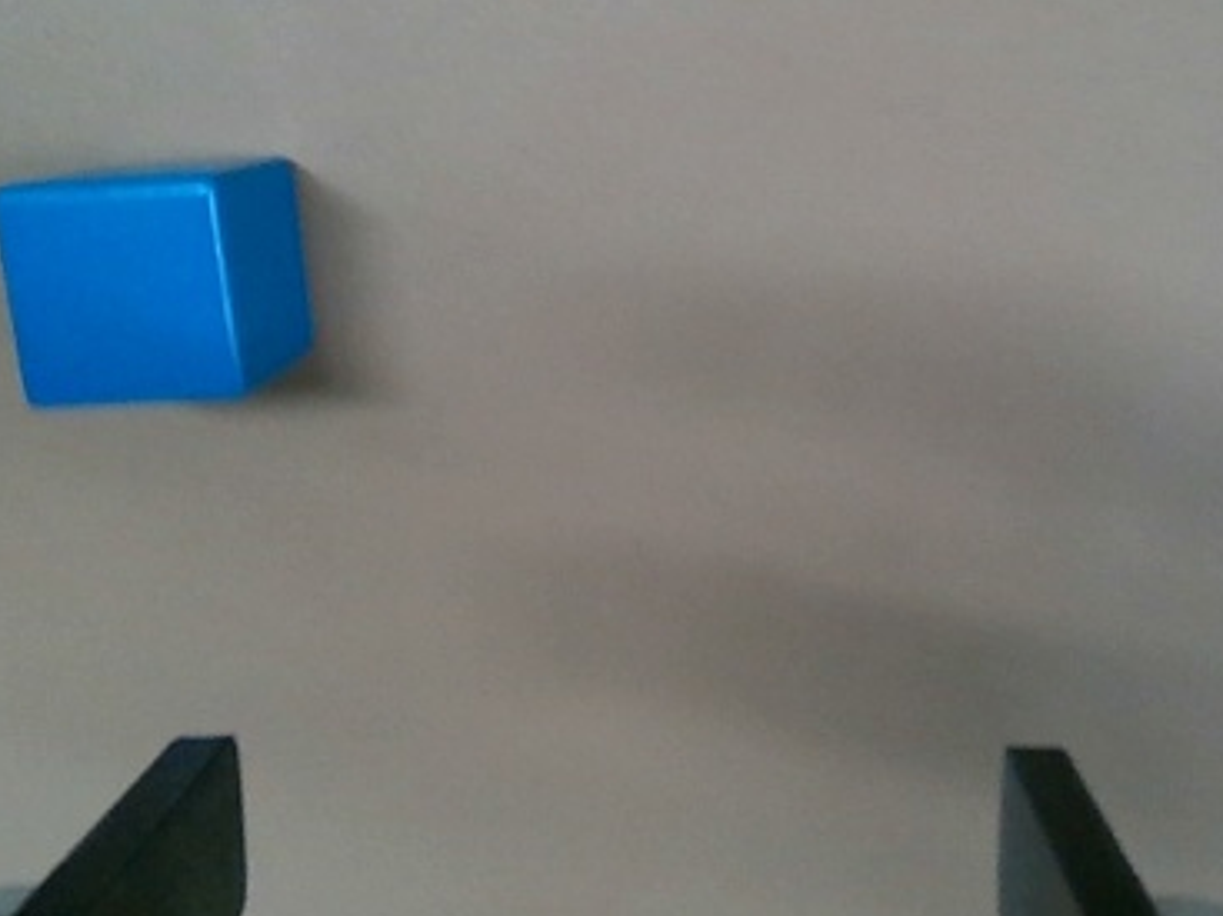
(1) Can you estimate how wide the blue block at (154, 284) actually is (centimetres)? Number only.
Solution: 6.4
